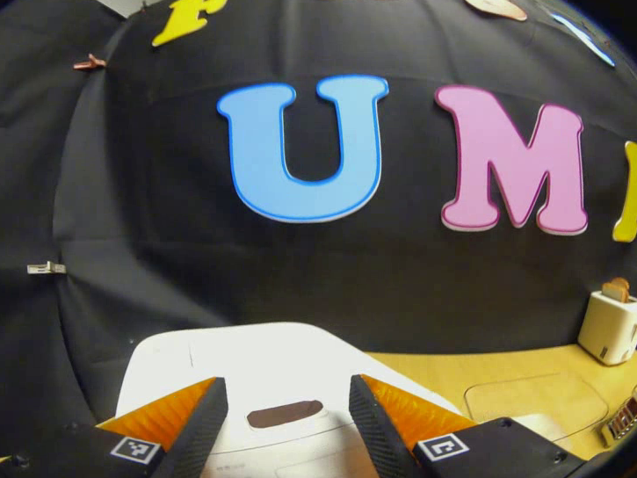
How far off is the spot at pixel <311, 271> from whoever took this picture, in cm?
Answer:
Close to 54.7 centimeters.
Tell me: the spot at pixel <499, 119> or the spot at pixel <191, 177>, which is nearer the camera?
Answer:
Should be the spot at pixel <499, 119>.
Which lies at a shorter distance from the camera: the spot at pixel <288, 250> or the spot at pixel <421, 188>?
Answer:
The spot at pixel <421, 188>, by the look of it.
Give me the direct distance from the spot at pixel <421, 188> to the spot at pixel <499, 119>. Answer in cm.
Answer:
My estimate is 23.3 centimeters.
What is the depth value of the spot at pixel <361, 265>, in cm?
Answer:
Looks like 52.6 centimeters.
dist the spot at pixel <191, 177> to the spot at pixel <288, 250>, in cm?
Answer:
Roughly 28.1 centimeters.
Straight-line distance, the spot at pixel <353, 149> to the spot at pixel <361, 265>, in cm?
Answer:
Approximately 24.3 centimeters.
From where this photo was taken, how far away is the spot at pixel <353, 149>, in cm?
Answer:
Somewhere near 47.8 centimeters.
